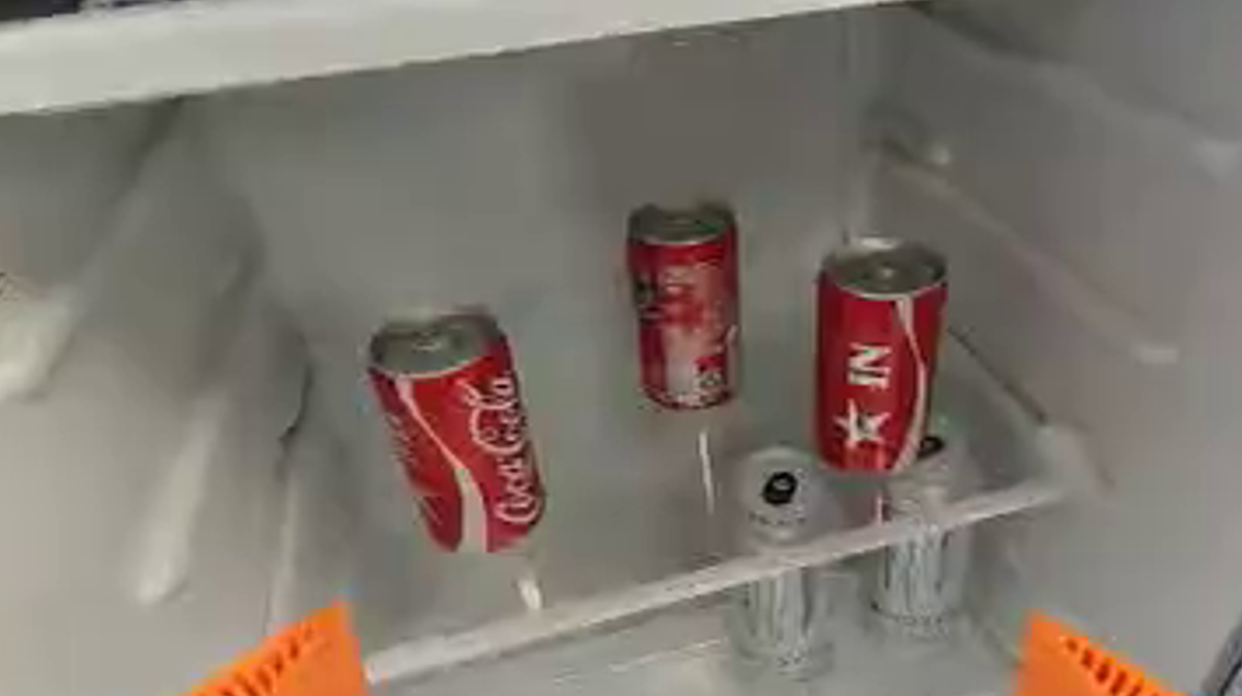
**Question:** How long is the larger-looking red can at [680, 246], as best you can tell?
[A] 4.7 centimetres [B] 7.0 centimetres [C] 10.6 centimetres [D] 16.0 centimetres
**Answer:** C

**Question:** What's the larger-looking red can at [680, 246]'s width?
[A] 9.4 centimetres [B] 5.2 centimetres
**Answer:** B

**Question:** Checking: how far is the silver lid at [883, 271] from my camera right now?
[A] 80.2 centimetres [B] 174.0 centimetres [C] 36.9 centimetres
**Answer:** C

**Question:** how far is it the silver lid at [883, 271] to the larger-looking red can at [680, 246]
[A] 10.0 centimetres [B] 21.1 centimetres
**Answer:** A

